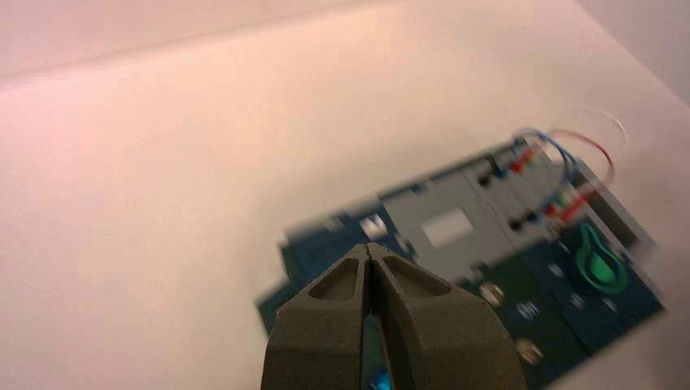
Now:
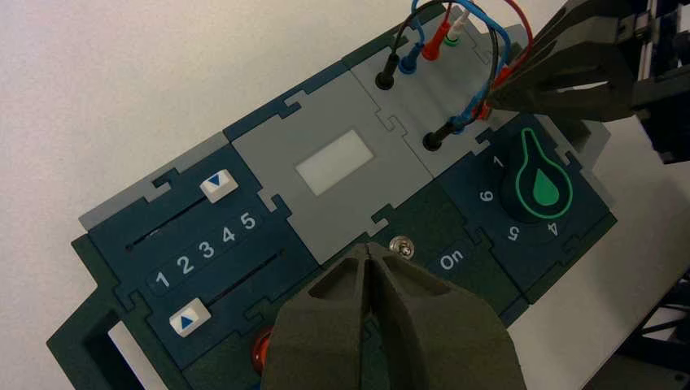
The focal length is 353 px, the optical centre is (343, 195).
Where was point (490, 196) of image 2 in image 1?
[559, 272]
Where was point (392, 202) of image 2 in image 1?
[485, 261]
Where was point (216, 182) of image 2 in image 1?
[370, 225]
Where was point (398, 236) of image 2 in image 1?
[487, 283]
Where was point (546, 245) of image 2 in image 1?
[603, 315]
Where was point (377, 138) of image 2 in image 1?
[477, 216]
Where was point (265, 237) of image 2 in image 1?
hidden
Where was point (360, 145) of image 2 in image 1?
[463, 218]
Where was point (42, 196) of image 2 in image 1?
[231, 222]
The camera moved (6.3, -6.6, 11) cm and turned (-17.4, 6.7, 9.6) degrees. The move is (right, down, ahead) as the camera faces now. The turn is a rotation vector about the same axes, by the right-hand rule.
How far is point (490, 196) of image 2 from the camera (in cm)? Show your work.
Same point in image 1: (559, 272)
Lens distortion: small
Corrected for the turn = (559, 272) rotated by (17.4, -6.7, -9.6) degrees = (505, 131)
Parallax in y = 131 - 196 = -65 px
Pixels from centre = 131 - 195 = -64 px
Depth = (focal length * move down - pixels from centre * move ahead) / parallax = (353 * (-6.6) - (-64) * 11) / (-65) = (-2329.8 - (-704)) / (-65) = -1625.8 / (-65) = 25.0 cm
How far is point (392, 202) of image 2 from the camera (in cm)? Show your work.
Same point in image 1: (485, 261)
Lens distortion: small
Corrected for the turn = (485, 261) rotated by (17.4, -6.7, -9.6) degrees = (439, 132)
Parallax in y = 132 - 202 = -70 px
Pixels from centre = 132 - 195 = -63 px
Depth = (focal length * move down - pixels from centre * move ahead) / parallax = (353 * (-6.6) - (-63) * 11) / (-70) = (-2329.8 - (-693)) / (-70) = -1636.8 / (-70) = 23.4 cm
